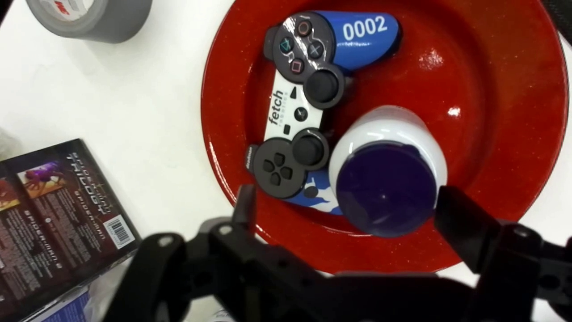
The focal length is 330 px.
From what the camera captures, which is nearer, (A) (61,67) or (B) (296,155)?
(B) (296,155)

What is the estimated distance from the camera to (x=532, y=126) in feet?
0.74

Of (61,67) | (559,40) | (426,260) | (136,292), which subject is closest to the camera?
(136,292)

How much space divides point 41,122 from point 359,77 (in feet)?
1.20

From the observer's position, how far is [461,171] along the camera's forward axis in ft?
0.84

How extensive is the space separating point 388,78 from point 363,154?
12.2 cm

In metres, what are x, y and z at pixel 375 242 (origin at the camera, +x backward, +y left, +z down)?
(-0.283, -0.077, 0.070)

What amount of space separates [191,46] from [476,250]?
0.27 m

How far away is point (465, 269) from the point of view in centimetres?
27.4

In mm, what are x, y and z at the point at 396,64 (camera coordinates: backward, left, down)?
(-254, -85, -75)

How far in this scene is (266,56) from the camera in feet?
0.81

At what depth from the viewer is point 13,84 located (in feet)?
1.26

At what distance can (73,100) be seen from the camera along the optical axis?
1.175 feet

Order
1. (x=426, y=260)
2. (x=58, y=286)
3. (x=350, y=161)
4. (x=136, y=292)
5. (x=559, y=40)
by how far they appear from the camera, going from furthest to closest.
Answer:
(x=58, y=286) → (x=426, y=260) → (x=559, y=40) → (x=350, y=161) → (x=136, y=292)

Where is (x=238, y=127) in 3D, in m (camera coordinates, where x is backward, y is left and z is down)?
(-0.284, 0.041, -0.029)

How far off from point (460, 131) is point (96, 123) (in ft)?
1.16

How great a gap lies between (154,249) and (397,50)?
0.22 m

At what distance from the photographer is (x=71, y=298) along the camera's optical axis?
36.0 centimetres

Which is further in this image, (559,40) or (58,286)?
(58,286)

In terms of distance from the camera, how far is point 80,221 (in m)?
0.33

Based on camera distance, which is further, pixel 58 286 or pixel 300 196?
pixel 58 286

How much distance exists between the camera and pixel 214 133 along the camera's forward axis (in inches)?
11.31

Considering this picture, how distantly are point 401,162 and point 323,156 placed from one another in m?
0.09
